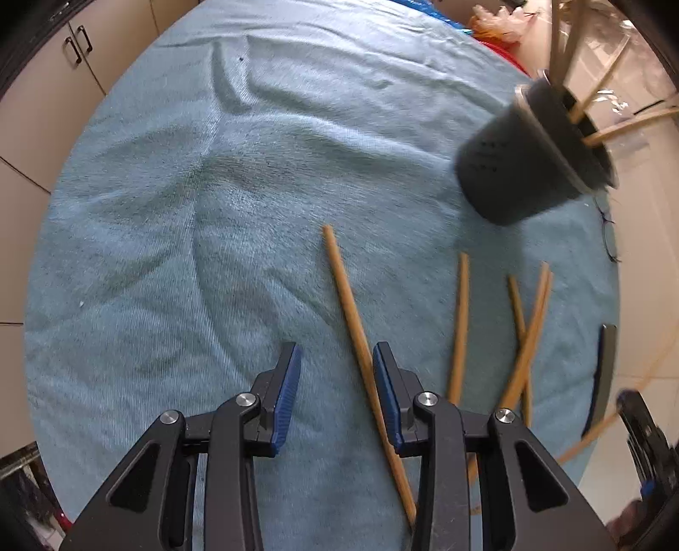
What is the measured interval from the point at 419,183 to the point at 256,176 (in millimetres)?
100

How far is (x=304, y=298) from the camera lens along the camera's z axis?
0.13 m

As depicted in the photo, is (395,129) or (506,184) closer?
(506,184)

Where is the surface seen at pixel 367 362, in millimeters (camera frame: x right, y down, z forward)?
(15, 41, 130)

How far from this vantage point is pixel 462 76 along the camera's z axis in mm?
192

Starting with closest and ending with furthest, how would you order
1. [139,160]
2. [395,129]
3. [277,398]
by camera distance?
[277,398], [139,160], [395,129]

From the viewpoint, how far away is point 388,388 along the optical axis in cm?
8.8

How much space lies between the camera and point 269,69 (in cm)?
14.3

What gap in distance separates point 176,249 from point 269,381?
0.09 metres

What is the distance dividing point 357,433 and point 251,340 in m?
0.08

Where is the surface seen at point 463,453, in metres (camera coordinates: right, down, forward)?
(0.033, 0.046, 0.053)

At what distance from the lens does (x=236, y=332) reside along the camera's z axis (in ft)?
0.40

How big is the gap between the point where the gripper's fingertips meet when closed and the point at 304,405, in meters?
0.03

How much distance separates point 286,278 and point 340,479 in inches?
4.77

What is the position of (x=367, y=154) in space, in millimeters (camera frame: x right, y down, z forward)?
(19, -80, 148)

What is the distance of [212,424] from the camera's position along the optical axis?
6.4cm

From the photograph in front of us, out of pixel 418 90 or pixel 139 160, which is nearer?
pixel 139 160

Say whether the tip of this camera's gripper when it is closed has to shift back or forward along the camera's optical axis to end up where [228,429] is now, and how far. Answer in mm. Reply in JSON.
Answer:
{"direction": "back", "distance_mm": 68}

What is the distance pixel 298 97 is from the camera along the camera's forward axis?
145mm

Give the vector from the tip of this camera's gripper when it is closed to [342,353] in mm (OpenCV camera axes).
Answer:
(3, 2, 1)

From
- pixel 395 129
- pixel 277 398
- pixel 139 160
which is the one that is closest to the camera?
pixel 277 398

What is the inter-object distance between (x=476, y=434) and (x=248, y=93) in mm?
220

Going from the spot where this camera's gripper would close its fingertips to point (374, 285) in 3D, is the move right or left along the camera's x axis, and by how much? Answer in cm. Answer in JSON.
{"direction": "right", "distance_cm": 2.0}

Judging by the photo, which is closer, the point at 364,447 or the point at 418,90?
the point at 364,447

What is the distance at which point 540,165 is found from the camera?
99mm

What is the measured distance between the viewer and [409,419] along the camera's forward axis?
0.235 ft

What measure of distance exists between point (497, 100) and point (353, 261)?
26.9cm
